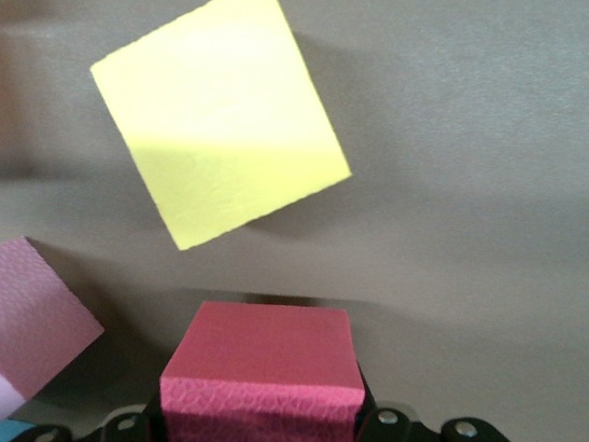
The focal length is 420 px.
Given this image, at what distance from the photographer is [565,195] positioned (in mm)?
180

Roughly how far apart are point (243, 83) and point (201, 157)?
25 mm

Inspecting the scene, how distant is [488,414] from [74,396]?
209 millimetres

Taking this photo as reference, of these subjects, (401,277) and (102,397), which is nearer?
(401,277)

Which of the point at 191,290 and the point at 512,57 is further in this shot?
the point at 191,290

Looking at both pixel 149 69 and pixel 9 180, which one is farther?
pixel 9 180

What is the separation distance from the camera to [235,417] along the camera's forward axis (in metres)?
0.114

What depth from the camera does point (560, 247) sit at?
0.604 ft

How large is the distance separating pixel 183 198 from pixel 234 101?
3.3 cm

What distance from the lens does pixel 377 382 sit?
0.201 m

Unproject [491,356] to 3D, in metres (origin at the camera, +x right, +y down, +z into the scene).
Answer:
(0.093, 0.064, 0.196)

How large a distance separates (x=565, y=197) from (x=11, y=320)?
0.235 m

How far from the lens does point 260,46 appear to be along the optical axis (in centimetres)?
11.9

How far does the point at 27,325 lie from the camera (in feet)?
0.547

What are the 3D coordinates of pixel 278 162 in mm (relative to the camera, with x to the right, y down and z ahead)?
(-5, -18, 125)

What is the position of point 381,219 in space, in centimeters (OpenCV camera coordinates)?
(3.9, -0.1, 18.6)

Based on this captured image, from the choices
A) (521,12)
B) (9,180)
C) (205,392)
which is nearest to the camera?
(205,392)

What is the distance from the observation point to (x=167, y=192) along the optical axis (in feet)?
0.421

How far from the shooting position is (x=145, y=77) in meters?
0.122

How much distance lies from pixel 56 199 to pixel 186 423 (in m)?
0.130

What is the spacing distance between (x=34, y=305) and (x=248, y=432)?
118mm

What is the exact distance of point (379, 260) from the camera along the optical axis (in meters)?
0.189

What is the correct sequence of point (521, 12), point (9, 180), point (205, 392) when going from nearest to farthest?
point (205, 392), point (521, 12), point (9, 180)
